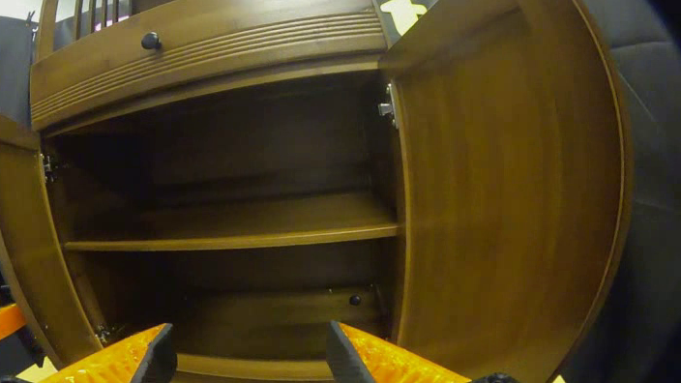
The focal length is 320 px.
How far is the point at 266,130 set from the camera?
2.460 feet

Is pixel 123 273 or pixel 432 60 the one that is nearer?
pixel 432 60

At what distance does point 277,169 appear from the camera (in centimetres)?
76.9

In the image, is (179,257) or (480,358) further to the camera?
(179,257)

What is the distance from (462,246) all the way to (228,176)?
0.661 m

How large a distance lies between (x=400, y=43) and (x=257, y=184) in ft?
1.941

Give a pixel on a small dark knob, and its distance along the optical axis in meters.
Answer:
(152, 41), 0.317 meters

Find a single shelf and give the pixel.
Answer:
(229,225)

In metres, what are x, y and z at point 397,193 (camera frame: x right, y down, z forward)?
(0.076, 0.003, 0.412)

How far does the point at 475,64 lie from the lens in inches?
6.52

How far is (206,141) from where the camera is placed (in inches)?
29.09

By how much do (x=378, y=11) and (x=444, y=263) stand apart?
0.344m

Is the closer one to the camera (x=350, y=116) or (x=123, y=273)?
(x=123, y=273)

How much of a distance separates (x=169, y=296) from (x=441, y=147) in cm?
86.7

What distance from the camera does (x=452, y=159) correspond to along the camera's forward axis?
23.7cm

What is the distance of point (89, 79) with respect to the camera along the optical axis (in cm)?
33.4

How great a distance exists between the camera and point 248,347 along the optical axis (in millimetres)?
545

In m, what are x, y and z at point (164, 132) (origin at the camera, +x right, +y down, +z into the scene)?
(-0.458, -0.185, 0.719)

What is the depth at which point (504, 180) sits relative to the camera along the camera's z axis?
6.53 inches
